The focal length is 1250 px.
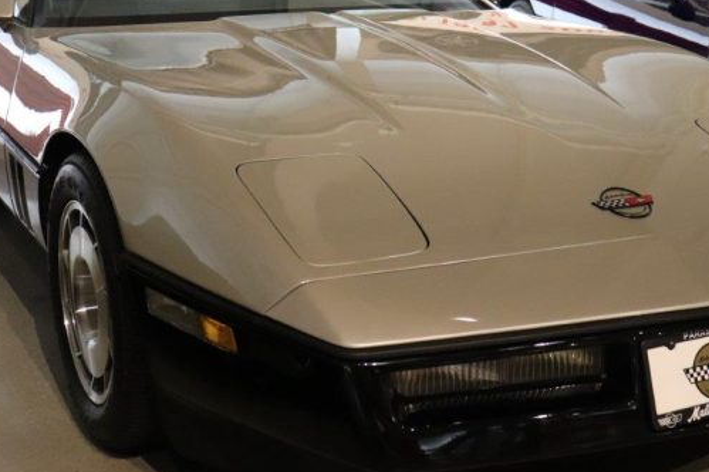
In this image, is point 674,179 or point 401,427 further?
point 674,179

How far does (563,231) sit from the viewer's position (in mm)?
2049

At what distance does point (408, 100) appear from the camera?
242 cm

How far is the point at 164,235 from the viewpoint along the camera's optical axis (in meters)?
2.10

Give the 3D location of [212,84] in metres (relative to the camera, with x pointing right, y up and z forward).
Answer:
(-0.28, 0.30, 2.47)

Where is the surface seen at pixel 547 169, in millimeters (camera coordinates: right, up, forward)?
(343, 117, 2199)

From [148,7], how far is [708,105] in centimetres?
137

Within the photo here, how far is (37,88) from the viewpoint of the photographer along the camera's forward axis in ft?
8.94

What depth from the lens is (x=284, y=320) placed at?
6.14 ft

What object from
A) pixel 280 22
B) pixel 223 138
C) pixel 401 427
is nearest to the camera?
pixel 401 427

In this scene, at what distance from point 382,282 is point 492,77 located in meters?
0.81

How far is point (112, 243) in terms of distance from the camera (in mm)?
2197

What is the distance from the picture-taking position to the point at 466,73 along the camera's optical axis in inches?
102

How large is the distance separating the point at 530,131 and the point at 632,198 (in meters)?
0.27

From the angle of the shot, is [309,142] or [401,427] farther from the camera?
[309,142]

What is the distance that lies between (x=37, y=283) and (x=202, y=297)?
1.53 m

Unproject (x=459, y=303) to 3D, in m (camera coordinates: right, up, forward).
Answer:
(0.16, -0.10, 1.88)

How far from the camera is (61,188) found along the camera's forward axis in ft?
8.06

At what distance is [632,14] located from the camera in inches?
160

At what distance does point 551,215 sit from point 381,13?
4.05 feet

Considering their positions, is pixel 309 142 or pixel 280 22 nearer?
pixel 309 142

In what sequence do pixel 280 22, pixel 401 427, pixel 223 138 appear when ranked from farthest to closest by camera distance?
pixel 280 22
pixel 223 138
pixel 401 427

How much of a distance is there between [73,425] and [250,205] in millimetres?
783
